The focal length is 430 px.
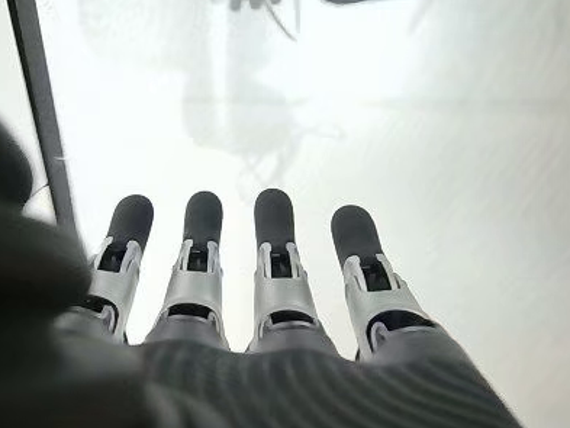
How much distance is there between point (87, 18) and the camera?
0.486 metres

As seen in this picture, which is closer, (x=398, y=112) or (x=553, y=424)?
(x=398, y=112)

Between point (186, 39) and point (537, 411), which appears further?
point (537, 411)

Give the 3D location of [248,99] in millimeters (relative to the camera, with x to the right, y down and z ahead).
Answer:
(-45, -142, 532)

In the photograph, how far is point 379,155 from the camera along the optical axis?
563 mm

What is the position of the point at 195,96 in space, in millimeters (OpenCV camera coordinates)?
(-112, -148, 528)

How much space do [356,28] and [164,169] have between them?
0.937ft

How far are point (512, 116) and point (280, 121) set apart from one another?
25.9 cm

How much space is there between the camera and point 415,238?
608 mm

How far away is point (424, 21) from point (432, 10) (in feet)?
0.040

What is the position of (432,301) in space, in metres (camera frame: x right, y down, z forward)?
(0.200, 0.120, 0.647)

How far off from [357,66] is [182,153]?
237 millimetres

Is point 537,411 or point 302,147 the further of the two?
point 537,411

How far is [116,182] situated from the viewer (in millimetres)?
565

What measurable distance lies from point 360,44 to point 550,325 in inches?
18.33

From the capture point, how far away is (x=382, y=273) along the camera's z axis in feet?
0.333

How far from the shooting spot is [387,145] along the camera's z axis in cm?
55.9

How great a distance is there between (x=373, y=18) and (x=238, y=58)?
15.3 centimetres

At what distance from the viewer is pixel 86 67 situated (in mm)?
509

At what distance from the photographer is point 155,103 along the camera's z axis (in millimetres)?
530

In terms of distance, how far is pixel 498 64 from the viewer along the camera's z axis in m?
0.522
